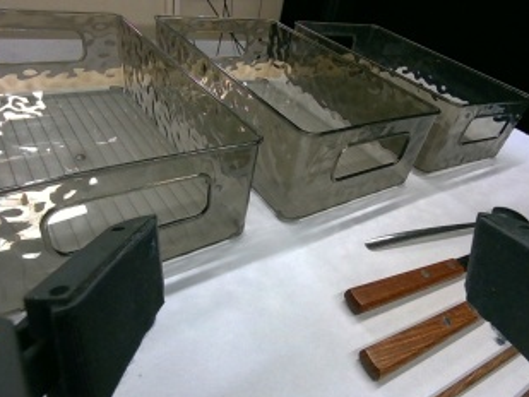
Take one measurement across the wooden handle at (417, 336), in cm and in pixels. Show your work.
True size ≈ 1.4 cm
Edges: (413, 327), (425, 351)
Size in pixels = sqrt((425 - 413)^2 + (351 - 327)^2) = 27 px
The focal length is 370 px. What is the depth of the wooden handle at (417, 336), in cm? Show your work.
Depth = focal length * true size / size in pixels = 370 * 1.4 / 27 = 19.2 cm
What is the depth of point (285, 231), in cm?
27.1
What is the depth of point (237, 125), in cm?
23.3
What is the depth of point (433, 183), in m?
0.37
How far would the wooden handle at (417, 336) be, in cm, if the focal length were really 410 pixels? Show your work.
Depth = focal length * true size / size in pixels = 410 * 1.4 / 27 = 21.3 cm
